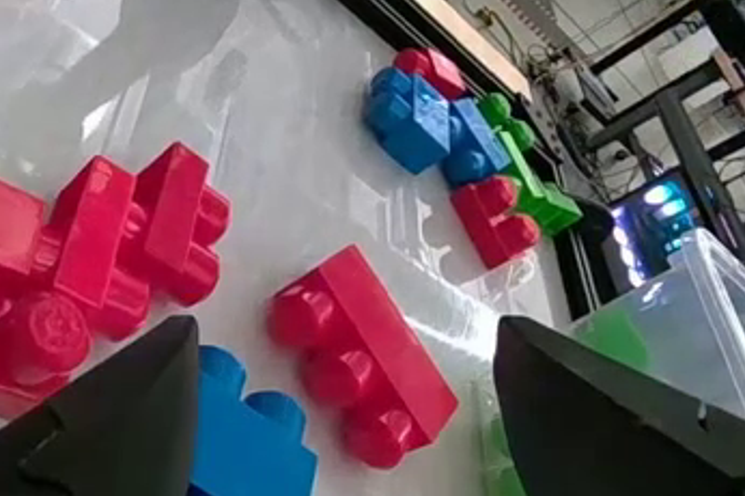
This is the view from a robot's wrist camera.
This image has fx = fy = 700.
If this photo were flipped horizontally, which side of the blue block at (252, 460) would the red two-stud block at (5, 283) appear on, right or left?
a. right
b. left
a. right
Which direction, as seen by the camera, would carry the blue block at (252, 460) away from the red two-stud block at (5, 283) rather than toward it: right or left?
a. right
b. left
a. right
